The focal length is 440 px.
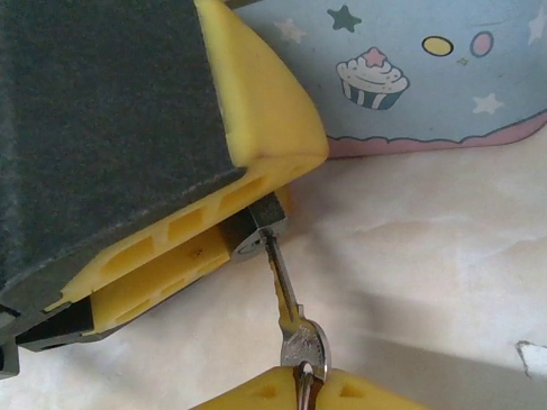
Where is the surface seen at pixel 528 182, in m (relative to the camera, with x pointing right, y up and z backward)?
(0.061, 0.005, -0.102)

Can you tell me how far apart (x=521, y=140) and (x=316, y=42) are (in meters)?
0.057

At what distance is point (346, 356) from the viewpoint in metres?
0.105

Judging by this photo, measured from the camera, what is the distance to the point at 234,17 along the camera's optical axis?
8.5 cm

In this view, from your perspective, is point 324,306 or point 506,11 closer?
point 506,11

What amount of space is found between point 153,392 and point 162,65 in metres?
0.101

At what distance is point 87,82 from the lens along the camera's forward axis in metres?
0.068

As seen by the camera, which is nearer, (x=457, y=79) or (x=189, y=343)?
(x=457, y=79)

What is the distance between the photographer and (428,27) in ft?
0.291

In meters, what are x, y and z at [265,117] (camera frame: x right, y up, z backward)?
(-0.001, 0.016, -0.080)

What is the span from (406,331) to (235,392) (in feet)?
0.144

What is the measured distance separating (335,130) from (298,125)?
0.037 m

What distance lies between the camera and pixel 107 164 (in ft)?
0.216

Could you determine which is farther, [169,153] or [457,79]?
[457,79]

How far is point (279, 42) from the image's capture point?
0.101 metres

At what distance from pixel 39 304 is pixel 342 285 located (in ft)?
0.236

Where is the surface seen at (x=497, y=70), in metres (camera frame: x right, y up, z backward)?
(0.048, 0.029, -0.094)

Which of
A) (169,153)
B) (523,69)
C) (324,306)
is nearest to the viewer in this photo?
(169,153)

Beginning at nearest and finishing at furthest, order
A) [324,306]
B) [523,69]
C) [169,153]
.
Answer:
1. [169,153]
2. [523,69]
3. [324,306]

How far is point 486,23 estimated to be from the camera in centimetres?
8.6

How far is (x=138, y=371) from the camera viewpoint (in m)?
0.141

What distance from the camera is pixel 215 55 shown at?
0.078 m
